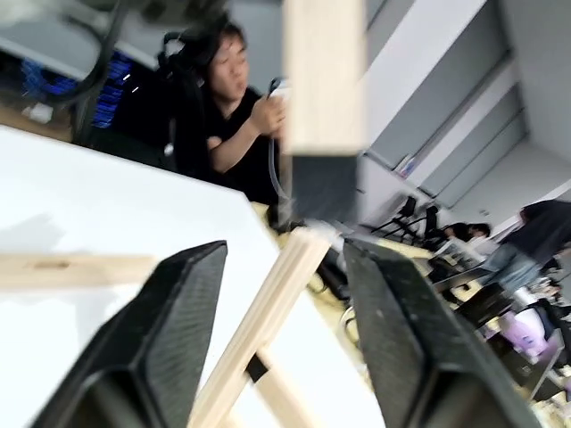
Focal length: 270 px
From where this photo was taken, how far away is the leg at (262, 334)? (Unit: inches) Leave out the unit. 7.7
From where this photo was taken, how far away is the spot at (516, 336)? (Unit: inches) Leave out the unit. 35.1
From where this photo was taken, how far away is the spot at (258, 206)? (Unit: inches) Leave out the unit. 31.3
